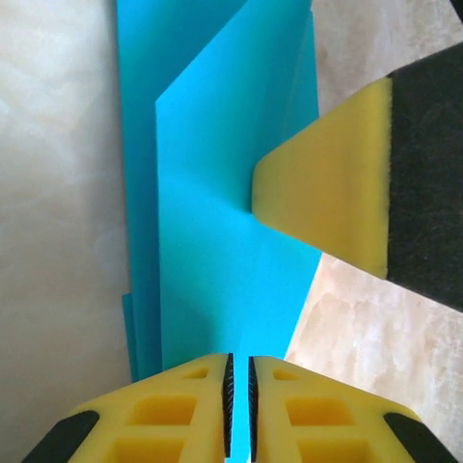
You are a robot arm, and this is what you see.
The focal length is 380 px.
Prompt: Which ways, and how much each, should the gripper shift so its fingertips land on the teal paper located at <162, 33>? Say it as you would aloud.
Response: twenty millimetres left, seventy-six millimetres up, thirty-seven millimetres forward

